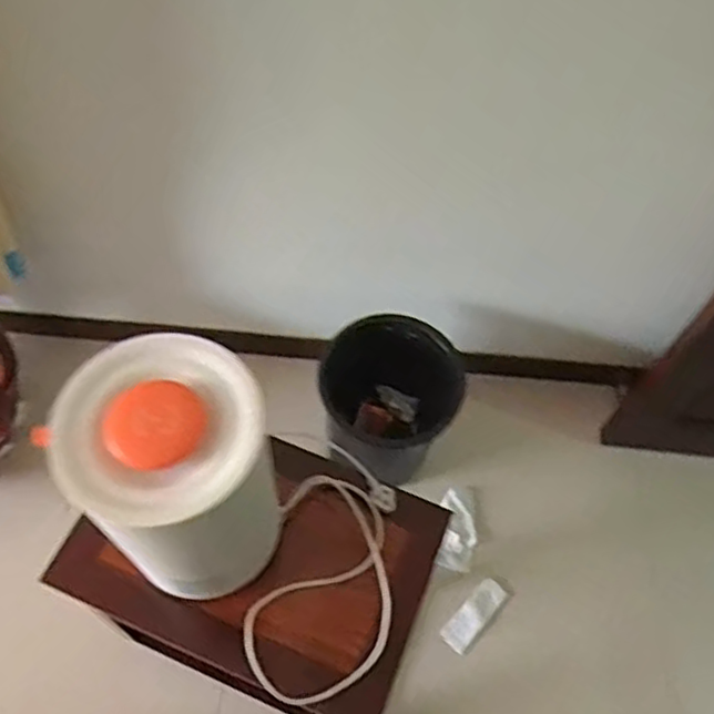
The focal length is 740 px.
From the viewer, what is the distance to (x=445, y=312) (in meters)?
1.62

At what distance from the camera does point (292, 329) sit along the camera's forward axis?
157.6 centimetres

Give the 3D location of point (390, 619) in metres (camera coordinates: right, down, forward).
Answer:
(0.042, 0.328, 0.924)

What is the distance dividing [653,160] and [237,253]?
0.84 metres

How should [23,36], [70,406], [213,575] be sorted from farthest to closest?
[23,36]
[213,575]
[70,406]

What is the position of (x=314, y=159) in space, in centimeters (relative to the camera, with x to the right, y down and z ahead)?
(-8.6, -39.9, 149.0)

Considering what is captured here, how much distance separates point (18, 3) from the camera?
1043 mm

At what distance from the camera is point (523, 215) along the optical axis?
1.57 m

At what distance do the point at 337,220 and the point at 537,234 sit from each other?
0.43m

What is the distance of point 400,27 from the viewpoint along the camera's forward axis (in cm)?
138.9

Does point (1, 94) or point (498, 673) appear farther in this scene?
point (498, 673)

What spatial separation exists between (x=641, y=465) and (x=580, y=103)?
696mm

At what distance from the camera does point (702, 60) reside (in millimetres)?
1328

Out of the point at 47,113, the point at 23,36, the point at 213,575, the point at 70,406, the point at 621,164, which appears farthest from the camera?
the point at 621,164

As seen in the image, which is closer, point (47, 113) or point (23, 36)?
point (23, 36)

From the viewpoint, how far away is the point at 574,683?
1277mm

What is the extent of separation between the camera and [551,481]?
1.39 m

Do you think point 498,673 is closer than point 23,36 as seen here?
No

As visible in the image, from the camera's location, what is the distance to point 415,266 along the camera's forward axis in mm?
1583

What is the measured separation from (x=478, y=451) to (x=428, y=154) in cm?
62.5

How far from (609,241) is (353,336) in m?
0.60

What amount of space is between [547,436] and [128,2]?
3.436ft

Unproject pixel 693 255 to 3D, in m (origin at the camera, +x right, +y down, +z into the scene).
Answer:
(0.674, -0.203, 1.481)
